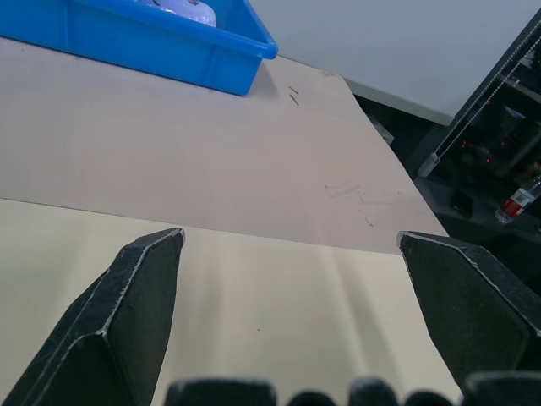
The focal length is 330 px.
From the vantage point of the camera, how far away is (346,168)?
326mm

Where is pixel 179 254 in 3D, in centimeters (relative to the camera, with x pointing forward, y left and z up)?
(10.0, 2.6, -1.5)

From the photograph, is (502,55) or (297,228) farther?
(502,55)

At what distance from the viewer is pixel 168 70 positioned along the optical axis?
0.316m

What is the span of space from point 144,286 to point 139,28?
0.923ft

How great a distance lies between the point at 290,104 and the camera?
39.9 centimetres

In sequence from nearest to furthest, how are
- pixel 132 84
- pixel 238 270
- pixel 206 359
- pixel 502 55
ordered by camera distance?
pixel 206 359, pixel 238 270, pixel 132 84, pixel 502 55

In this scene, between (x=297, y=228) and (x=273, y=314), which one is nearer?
(x=273, y=314)

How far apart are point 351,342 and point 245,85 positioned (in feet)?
0.900

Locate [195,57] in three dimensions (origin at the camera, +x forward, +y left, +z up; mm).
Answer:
(312, 67, 137)

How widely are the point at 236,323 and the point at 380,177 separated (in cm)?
24.2

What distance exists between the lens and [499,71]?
79.6 centimetres

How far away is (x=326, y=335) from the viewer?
16.8cm

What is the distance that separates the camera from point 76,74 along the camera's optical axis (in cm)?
27.2

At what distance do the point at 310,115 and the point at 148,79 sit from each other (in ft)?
0.606

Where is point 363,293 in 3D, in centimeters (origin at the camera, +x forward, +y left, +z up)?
(20.0, -5.7, -5.3)

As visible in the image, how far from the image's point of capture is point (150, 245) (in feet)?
0.259

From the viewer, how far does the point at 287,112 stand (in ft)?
1.246

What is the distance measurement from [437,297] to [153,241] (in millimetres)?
72

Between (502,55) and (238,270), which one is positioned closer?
(238,270)

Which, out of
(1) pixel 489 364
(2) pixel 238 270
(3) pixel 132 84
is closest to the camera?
(1) pixel 489 364

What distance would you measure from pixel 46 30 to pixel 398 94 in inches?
28.81

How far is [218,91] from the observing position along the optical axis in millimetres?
347
